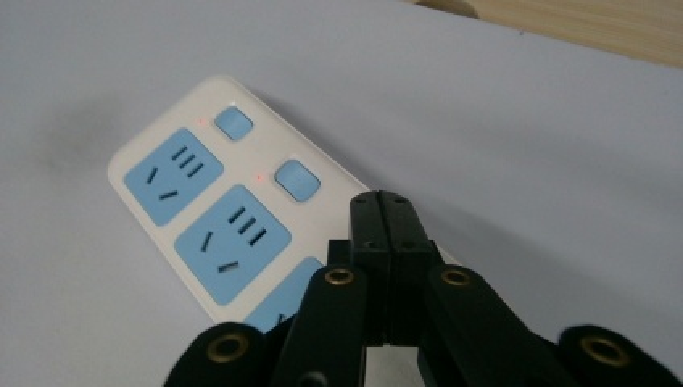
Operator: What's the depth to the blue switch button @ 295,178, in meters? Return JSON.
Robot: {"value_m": 0.133}
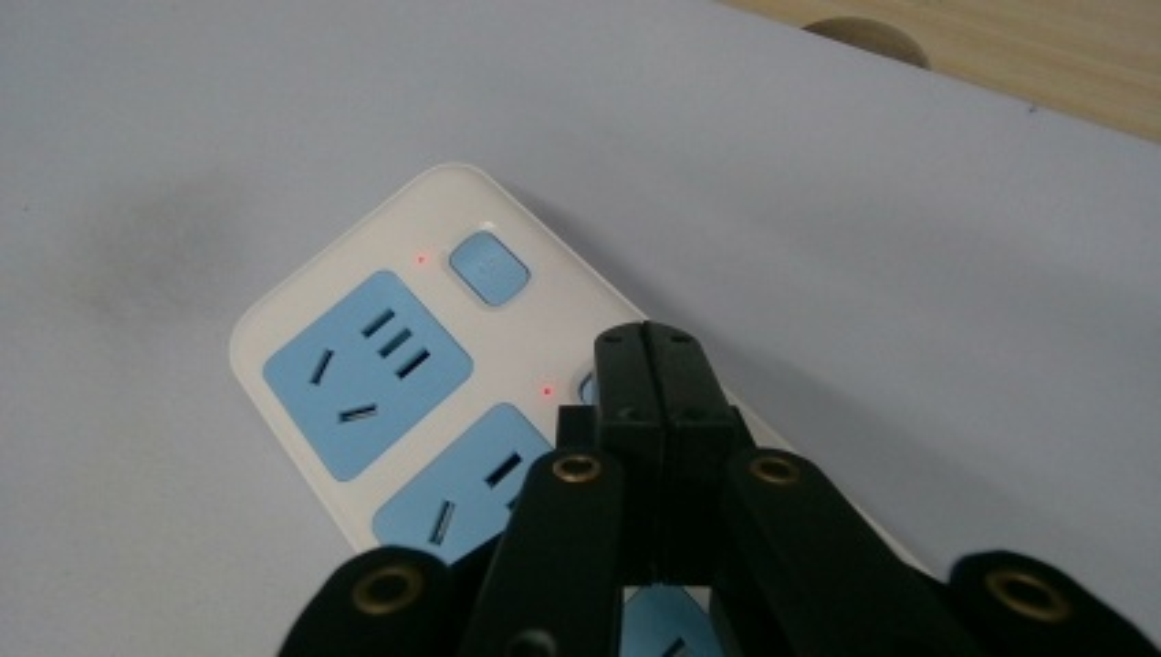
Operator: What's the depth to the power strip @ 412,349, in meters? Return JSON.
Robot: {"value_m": 0.121}
